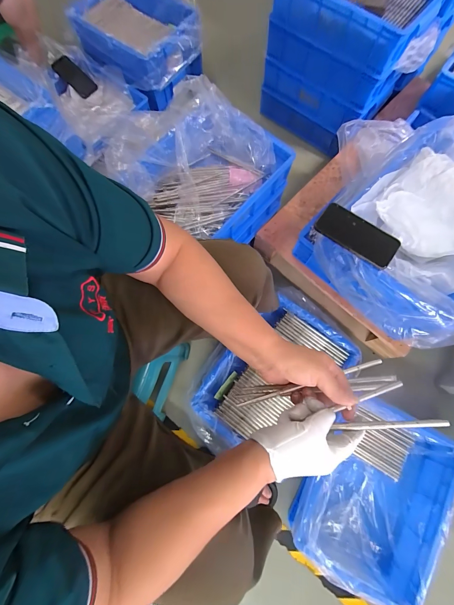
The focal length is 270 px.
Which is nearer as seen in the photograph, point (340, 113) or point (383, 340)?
point (383, 340)

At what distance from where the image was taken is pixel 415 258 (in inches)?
23.27

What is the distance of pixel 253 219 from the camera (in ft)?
2.444

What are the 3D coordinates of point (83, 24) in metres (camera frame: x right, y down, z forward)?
(-0.545, -1.055, 1.011)

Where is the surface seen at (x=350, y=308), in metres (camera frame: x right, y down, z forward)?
(0.361, 0.019, 0.776)

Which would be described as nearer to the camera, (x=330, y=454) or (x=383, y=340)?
(x=330, y=454)

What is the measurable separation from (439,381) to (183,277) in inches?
34.05

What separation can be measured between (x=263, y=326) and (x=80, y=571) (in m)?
0.290

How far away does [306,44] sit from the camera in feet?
2.626

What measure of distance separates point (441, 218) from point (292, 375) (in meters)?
0.493

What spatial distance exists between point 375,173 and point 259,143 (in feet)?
0.951

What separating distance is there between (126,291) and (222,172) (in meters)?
0.506

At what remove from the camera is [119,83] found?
3.462ft

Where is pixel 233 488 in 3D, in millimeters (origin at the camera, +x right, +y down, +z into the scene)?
(7, 203, 291)

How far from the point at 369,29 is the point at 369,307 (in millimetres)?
712

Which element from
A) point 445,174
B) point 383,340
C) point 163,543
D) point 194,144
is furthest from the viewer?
point 383,340

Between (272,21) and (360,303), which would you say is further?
(272,21)

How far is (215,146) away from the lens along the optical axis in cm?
69.6

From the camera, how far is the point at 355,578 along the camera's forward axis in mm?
614

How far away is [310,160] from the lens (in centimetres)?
105.7

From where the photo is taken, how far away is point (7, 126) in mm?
176

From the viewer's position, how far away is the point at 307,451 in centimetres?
29.7

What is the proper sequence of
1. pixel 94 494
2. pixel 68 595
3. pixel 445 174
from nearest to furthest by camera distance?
pixel 68 595 < pixel 94 494 < pixel 445 174
